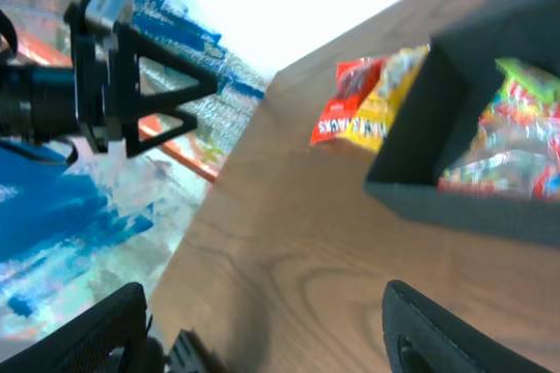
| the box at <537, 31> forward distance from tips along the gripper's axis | 25 centimeters |
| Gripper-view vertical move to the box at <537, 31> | up |
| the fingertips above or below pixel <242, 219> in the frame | below |
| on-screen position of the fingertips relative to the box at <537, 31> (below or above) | below |
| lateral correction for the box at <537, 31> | right |
